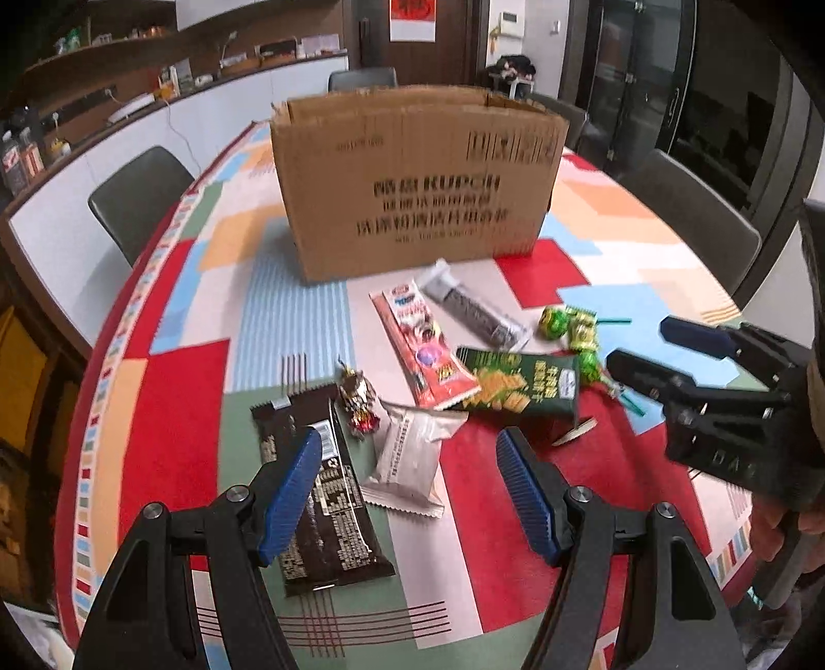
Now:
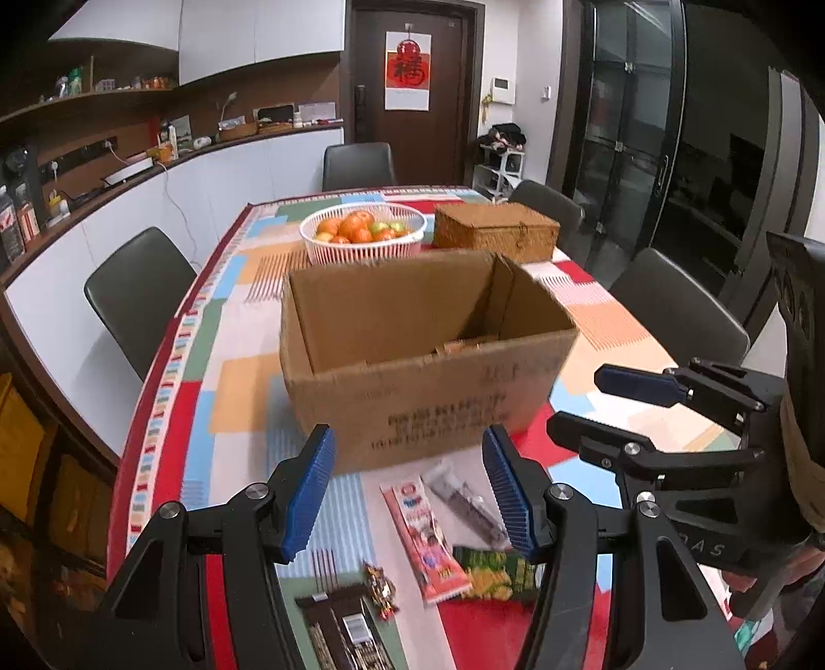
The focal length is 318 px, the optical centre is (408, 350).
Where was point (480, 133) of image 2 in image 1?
[488, 63]
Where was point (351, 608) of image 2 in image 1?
[317, 415]
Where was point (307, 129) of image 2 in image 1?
[310, 59]
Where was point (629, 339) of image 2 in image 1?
[634, 216]
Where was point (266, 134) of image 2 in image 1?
[269, 66]
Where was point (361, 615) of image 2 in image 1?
[328, 424]
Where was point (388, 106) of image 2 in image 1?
[393, 37]
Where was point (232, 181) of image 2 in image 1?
[235, 113]
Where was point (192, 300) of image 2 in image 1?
[194, 186]
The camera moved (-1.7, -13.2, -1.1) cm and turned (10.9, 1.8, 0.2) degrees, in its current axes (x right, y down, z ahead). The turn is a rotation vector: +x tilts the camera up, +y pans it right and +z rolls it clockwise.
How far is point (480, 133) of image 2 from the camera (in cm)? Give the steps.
Match in image 1: (488, 63)
Lens distortion: too large to triangulate
Estimated depth ≈ 193.2 cm
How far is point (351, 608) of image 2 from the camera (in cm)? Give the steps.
Match in image 1: (317, 415)
Lens distortion: too large to triangulate
Estimated depth ≈ 18.9 cm
